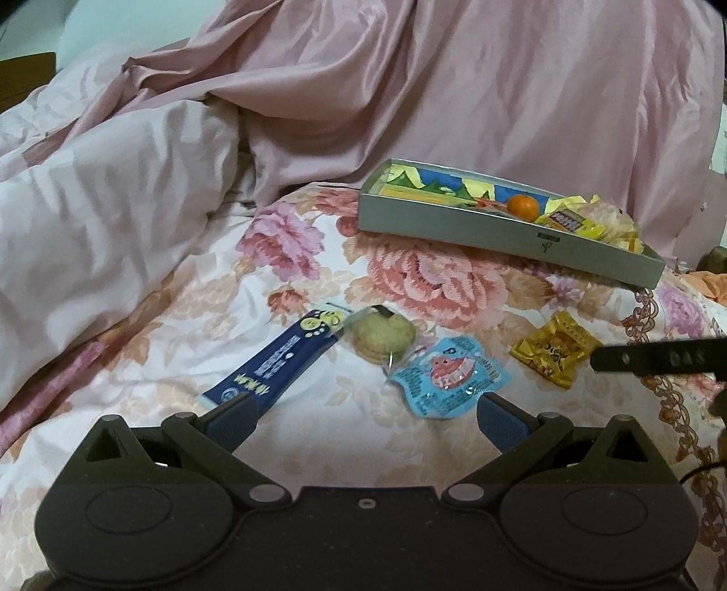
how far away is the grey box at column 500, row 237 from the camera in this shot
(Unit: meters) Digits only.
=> 0.291
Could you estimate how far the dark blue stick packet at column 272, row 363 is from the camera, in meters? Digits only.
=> 0.239
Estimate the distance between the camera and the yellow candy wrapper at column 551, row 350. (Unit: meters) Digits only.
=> 0.276
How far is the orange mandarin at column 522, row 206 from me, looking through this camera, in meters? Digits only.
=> 0.314
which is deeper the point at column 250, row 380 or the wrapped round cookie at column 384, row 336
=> wrapped round cookie at column 384, row 336
